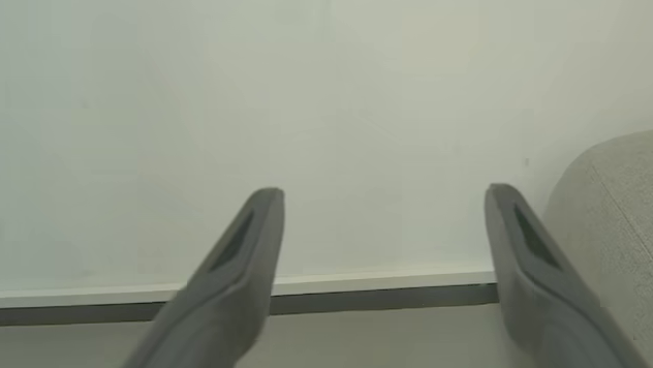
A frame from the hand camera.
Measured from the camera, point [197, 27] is 0.621m away.
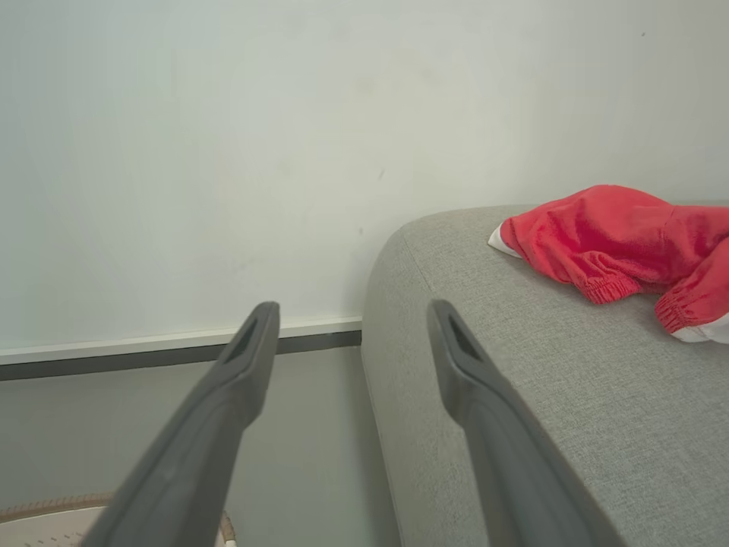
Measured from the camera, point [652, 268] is 0.276m away.
